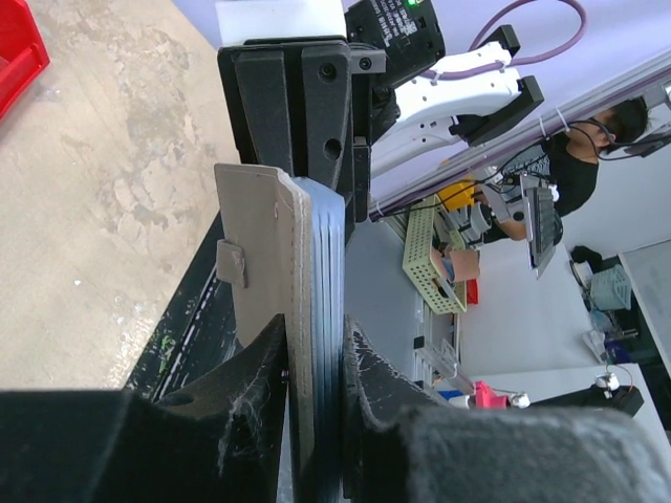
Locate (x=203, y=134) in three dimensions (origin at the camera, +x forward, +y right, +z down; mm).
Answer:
(657, -221, -195)

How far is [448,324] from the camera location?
328.3 cm

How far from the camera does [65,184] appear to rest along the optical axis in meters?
0.45

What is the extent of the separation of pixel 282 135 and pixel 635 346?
3.14 metres

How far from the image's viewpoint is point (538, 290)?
10.054 feet

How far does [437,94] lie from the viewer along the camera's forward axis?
395 mm

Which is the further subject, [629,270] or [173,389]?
[629,270]

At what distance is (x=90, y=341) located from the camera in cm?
41.8

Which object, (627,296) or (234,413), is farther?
(627,296)

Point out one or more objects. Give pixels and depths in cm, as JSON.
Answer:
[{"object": "holder", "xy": [315, 262], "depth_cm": 10.3}]

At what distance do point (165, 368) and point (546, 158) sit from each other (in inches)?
64.93

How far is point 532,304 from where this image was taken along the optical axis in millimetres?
3032

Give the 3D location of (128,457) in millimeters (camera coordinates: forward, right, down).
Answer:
(38, -20, 19)

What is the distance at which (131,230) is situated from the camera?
1.631 feet

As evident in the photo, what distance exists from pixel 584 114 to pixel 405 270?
503 mm

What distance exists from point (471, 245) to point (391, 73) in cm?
142.5

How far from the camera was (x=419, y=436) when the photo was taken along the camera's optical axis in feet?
0.11
